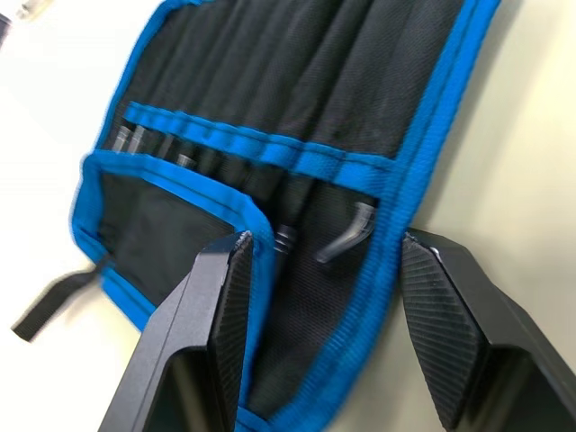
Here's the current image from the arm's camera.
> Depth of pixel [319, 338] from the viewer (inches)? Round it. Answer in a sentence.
The z-distance from the camera to pixel [319, 338] is 4 inches.
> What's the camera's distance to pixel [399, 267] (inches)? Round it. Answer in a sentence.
The range from the camera to pixel [399, 267] is 4 inches.
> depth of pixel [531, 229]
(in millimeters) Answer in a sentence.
Pixel [531, 229] appears at a camera distance of 86 millimeters.
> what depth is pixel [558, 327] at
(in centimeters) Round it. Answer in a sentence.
Pixel [558, 327] appears at a camera distance of 8 centimeters.
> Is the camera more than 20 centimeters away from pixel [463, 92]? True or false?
False.
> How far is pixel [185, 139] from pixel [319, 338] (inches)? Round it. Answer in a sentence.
The straight-line distance between pixel [185, 139] and pixel [319, 338] is 4 inches.
